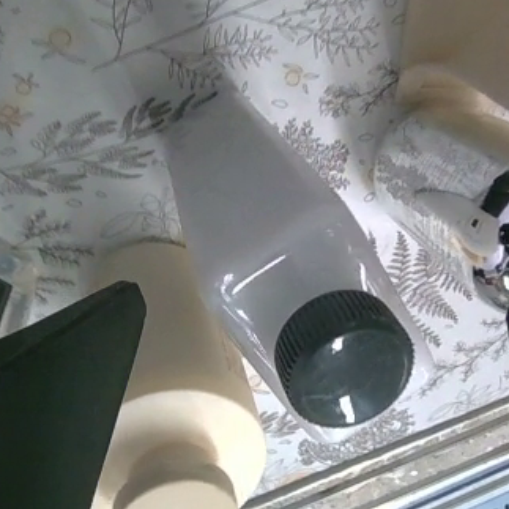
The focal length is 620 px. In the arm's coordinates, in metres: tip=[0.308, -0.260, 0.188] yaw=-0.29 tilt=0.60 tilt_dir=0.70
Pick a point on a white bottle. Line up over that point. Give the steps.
White bottle: at (298, 292)
Spot straight below the gripper: (304, 278)
Error right in the image ≈ -0.002 m
Error up in the image ≈ -0.004 m
Image right, in the arm's axes = (cos(yaw), sin(yaw)) = (cos(-0.29), sin(-0.29)) = (0.958, -0.286)
Image up, in the arm's axes = (-sin(yaw), cos(yaw)) = (0.286, 0.958)
Move = error right × image right + error up × image up = -0.002 × (0.958, -0.286) + (-0.004) × (0.286, 0.958) = (-0.003, -0.003) m
Goal = tip + move = (0.308, -0.260) + (-0.003, -0.003) = (0.305, -0.263) m
Length of the move = √((-0.003)² + (-0.003)²) = 0.004 m
Lined up to begin with (within 0.02 m)? 0.004 < 0.02, so yes
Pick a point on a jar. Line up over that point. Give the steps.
Jar: at (180, 449)
Spot straight below the gripper: (304, 278)
Error right in the image ≈ -0.034 m
Error up in the image ≈ -0.070 m
Image right, in the arm's axes = (cos(yaw), sin(yaw)) = (cos(-0.29), sin(-0.29)) = (0.958, -0.286)
Image up, in the arm's axes = (-sin(yaw), cos(yaw)) = (0.286, 0.958)
Move = error right × image right + error up × image up = -0.034 × (0.958, -0.286) + (-0.070) × (0.286, 0.958) = (-0.053, -0.057) m
Goal = tip + move = (0.308, -0.260) + (-0.053, -0.057) = (0.255, -0.317) m
Length of the move = √((-0.053)² + (-0.057)²) = 0.078 m
Lined up to begin with (within 0.02 m)? 0.078 ≥ 0.02, so no
